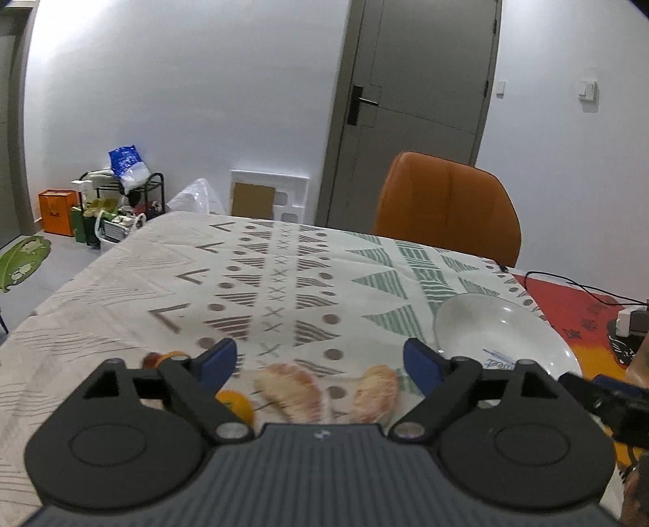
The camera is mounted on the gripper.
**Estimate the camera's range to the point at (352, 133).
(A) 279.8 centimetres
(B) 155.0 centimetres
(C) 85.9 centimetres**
B

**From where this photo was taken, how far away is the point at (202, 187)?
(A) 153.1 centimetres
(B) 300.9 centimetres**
A

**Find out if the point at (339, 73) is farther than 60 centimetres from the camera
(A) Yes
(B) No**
A

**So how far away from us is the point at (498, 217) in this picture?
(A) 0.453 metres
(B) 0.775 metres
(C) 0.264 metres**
B

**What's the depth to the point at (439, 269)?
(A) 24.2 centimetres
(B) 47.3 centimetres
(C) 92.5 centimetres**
B

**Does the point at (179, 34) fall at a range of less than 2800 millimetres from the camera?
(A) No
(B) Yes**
B

